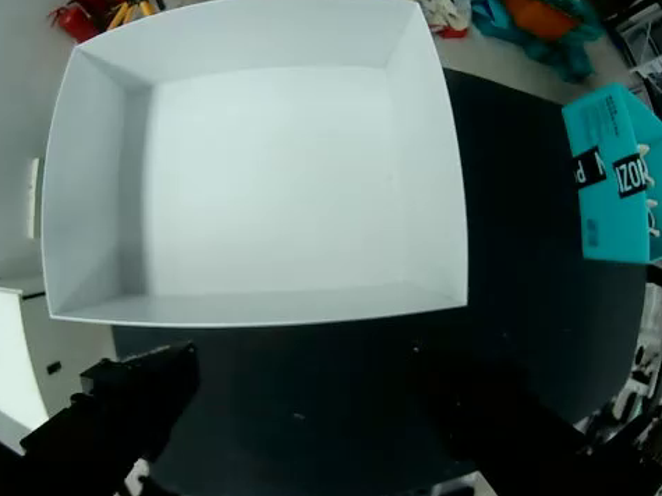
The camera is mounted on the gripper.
From the lens, the surface at 527,176 is about 37.8 cm away.
The surface at 482,109 is more remote from the camera than the surface at 105,155 by 9.3 cm.
The surface at 262,337 appears at a camera distance of 33.9 cm.
The 3D distance between the surface at 262,337 and the surface at 279,431 comes to 14.4 cm.
The camera is separated from the surface at 213,31 by 23.2 cm.
